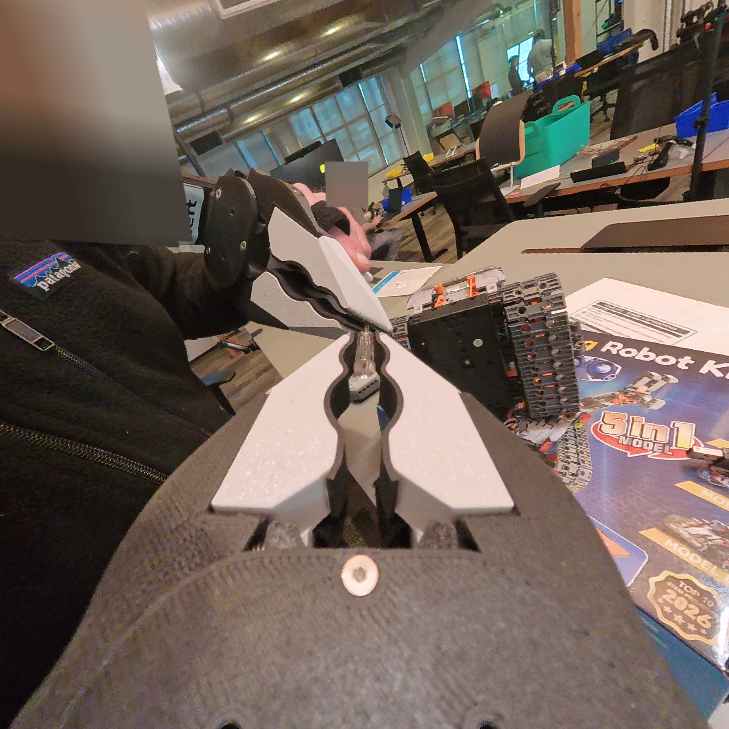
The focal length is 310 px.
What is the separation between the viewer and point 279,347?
1.26 meters

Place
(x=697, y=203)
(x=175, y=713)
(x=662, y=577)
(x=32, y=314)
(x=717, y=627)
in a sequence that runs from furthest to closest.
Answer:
1. (x=697, y=203)
2. (x=32, y=314)
3. (x=662, y=577)
4. (x=717, y=627)
5. (x=175, y=713)

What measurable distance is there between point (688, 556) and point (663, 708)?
0.681 ft

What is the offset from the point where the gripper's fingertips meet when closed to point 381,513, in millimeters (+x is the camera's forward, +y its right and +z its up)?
(188, 18, -181)

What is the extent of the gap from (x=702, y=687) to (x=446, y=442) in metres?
0.22

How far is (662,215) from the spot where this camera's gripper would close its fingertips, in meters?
0.72

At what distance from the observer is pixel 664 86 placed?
75.48 inches

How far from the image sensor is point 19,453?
0.549 ft

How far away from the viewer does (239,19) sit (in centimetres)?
261.0

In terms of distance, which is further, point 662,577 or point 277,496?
point 662,577

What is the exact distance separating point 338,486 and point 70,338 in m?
0.25

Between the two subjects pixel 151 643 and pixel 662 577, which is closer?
pixel 151 643

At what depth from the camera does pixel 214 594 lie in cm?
4.7

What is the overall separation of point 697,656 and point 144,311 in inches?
16.54

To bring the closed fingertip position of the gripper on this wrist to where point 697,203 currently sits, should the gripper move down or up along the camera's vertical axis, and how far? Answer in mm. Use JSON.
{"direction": "up", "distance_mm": 268}

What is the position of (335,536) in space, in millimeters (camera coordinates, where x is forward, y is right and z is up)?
(459, -44, -258)

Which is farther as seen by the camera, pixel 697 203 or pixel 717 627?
pixel 697 203

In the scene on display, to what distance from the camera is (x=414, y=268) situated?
50.91 inches

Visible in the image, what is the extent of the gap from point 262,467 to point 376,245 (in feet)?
11.43

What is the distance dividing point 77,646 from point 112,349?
0.25 metres

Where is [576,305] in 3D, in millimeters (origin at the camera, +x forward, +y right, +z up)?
(467, 324, 90)

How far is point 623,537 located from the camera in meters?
0.19

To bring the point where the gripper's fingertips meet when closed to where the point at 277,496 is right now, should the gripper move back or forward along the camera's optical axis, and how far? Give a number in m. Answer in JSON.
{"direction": "back", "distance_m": 0.087}

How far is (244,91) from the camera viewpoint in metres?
4.78

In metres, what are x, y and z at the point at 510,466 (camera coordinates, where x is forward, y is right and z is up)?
(0.072, 0.034, -0.024)

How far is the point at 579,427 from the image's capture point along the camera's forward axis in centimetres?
25.8

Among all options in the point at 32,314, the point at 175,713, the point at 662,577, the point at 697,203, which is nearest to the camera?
the point at 175,713
